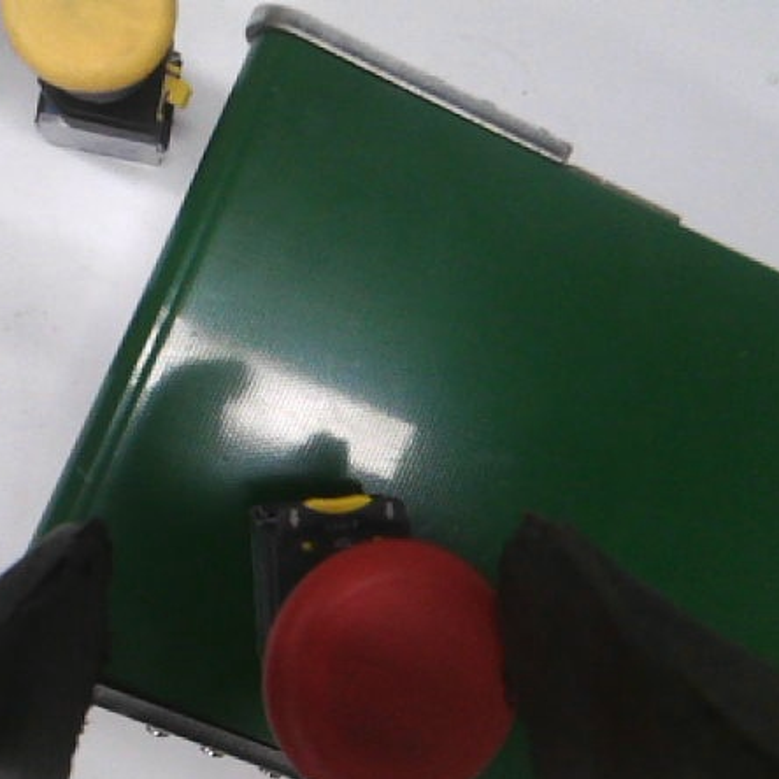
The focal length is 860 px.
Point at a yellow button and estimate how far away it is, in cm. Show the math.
Position in the image: (85, 44)
Endpoints: (14, 47), (171, 47)
Apparent span = 171 - 14 = 157 px
Actual span ≈ 3.3 cm
Distance from the camera = focal length × actual span / apparent span = 860 × 3.3 / 157 = 18.1 cm
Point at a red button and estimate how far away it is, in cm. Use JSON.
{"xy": [388, 711], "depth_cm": 13.1}
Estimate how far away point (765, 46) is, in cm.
29.1
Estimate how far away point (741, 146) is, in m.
0.289
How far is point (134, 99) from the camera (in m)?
0.223
